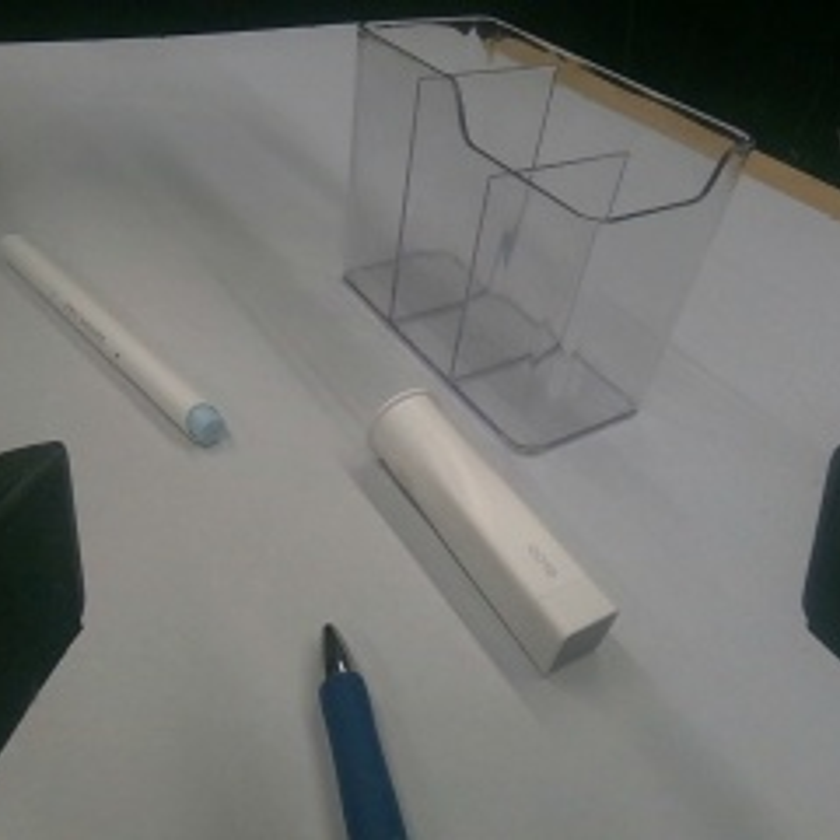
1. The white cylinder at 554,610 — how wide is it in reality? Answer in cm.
2.2 centimeters
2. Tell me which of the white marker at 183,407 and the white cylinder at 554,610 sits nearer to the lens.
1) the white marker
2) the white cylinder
2
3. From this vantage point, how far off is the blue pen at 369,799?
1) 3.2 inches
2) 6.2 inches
2
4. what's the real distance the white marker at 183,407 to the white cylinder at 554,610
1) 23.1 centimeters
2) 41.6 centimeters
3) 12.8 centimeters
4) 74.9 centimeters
3
